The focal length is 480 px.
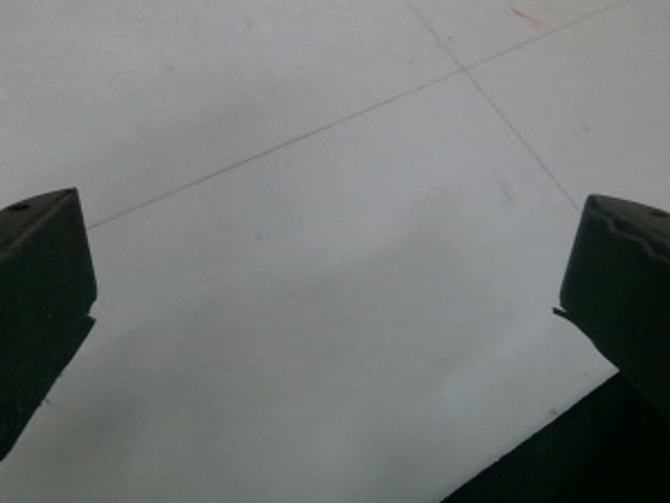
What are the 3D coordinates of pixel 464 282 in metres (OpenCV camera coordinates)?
(0.038, 0.009, 0.143)

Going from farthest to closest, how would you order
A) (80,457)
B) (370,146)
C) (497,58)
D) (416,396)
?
(497,58) > (370,146) > (416,396) > (80,457)

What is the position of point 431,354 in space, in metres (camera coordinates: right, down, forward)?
(0.026, 0.028, 0.133)

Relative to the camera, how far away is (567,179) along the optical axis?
0.165 m

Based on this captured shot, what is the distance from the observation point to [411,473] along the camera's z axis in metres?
0.120

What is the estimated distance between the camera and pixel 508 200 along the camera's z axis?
6.19 inches

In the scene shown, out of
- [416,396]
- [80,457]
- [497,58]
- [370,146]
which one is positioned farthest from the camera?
[497,58]

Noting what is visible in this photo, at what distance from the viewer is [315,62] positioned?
0.165 meters

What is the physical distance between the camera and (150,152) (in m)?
0.140

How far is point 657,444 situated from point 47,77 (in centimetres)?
20.7

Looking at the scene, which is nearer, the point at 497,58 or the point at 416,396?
the point at 416,396

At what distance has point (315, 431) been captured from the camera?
119 millimetres

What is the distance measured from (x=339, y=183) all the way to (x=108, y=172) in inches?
2.71

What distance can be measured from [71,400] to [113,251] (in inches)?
1.57

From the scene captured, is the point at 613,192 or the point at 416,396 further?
the point at 613,192

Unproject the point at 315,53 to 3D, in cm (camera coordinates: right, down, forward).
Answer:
(-0.7, -6.9, 16.6)

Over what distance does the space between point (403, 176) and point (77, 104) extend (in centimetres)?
10.4

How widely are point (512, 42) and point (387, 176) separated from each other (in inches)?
3.23

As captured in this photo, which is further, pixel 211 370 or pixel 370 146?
pixel 370 146

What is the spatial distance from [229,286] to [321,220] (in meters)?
0.034

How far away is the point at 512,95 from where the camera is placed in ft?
0.574

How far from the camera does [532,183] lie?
0.161 meters

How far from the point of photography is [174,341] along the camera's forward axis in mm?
121
